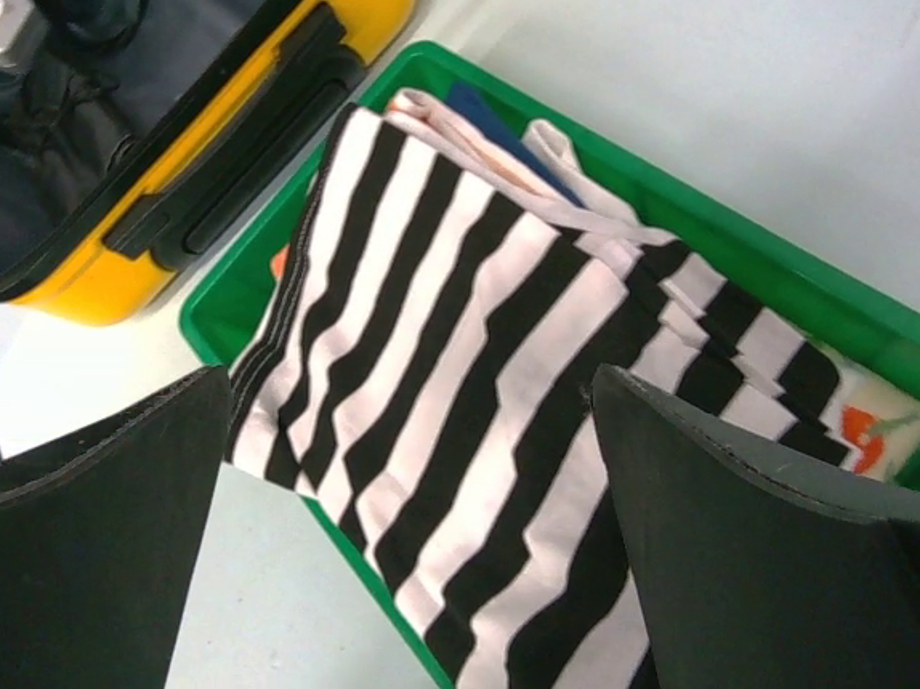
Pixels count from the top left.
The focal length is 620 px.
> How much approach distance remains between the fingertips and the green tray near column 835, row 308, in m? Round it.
The green tray near column 835, row 308 is 0.08 m ahead.
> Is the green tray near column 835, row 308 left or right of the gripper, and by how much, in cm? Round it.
18 cm right to line up with the green tray near column 835, row 308.
